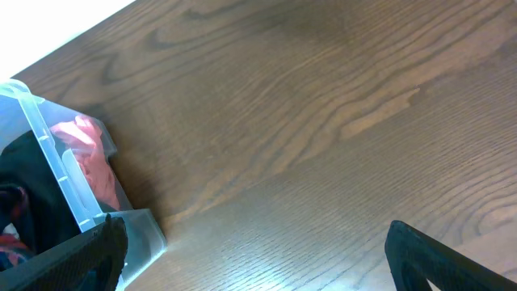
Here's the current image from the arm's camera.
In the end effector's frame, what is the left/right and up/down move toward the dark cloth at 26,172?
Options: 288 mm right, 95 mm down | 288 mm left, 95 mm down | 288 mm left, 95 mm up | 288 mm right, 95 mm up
288 mm left, 95 mm down
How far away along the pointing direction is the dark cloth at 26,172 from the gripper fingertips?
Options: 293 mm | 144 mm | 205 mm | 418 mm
205 mm
